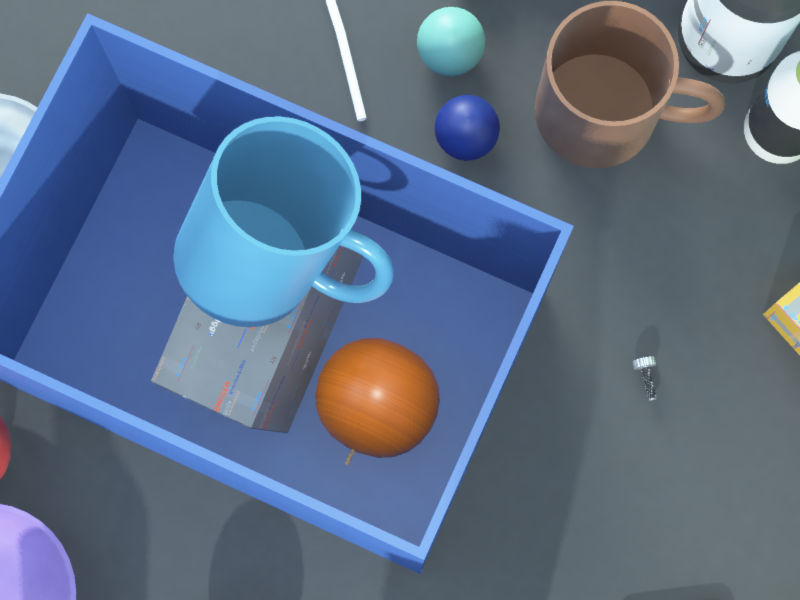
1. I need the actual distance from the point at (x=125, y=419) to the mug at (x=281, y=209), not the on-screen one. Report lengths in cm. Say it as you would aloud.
seventeen centimetres
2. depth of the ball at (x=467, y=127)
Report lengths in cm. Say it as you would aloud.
one hundred four centimetres
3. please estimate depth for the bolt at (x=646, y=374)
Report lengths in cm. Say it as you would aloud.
one hundred four centimetres
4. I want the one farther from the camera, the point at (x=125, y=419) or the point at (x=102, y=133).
the point at (x=102, y=133)
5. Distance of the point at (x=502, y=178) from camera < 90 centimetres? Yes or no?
no
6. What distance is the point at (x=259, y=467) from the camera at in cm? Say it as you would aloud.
one hundred three centimetres
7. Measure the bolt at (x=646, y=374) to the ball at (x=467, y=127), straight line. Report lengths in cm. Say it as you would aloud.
twenty centimetres
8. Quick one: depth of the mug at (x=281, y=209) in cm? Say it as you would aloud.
ninety-five centimetres
